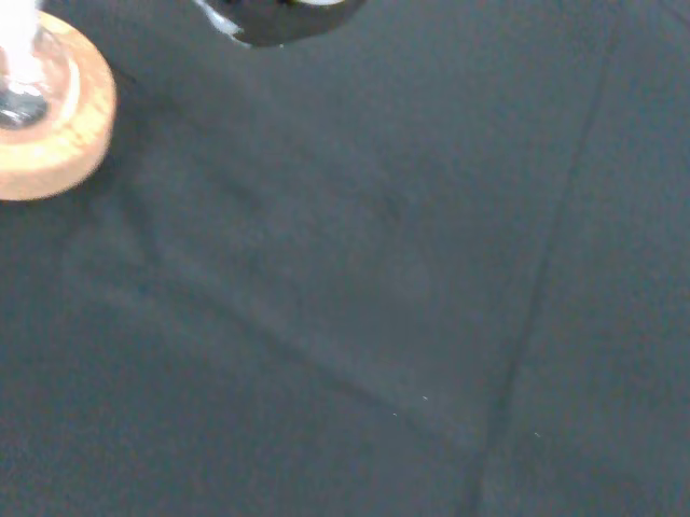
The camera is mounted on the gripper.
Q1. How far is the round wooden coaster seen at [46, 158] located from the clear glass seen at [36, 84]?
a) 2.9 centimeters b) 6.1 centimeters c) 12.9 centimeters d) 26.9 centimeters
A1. a

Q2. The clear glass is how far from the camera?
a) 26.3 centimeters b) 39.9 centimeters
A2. a

